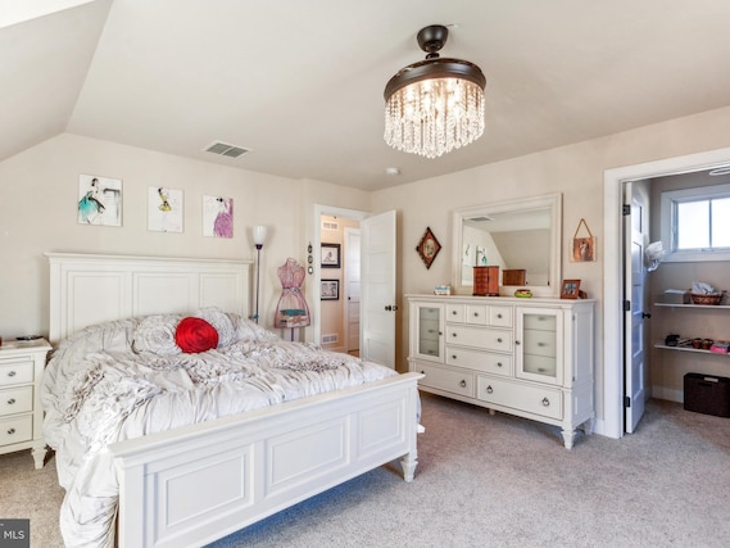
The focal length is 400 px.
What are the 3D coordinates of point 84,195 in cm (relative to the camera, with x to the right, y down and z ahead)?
(-230, -64, 317)

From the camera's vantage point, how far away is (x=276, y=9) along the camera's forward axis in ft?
5.47

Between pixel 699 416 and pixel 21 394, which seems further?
pixel 699 416

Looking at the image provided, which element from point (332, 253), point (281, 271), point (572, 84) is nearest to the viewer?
point (572, 84)

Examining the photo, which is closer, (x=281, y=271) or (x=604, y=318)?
(x=604, y=318)

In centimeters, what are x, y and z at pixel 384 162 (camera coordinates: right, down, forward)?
(19, -111, 395)

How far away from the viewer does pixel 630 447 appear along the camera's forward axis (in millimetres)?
3038

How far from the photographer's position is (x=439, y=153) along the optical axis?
202 centimetres

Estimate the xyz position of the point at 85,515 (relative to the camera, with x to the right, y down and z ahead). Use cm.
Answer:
(-107, 92, 148)

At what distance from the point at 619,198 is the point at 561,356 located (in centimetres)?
134

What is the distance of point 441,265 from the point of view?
14.6ft

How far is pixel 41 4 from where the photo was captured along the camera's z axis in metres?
1.31

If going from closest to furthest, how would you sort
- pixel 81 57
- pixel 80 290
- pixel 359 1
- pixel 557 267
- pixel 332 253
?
pixel 359 1
pixel 81 57
pixel 80 290
pixel 557 267
pixel 332 253

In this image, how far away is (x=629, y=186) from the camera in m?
3.26

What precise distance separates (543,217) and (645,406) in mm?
2194

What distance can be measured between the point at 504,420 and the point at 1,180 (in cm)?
444

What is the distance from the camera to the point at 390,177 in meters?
4.53

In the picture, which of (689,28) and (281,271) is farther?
(281,271)

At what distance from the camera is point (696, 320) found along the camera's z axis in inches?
166

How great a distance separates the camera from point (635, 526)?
2.06 meters

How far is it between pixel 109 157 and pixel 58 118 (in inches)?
23.9

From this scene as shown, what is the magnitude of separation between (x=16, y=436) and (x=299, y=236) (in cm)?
291

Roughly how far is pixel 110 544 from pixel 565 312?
9.98ft
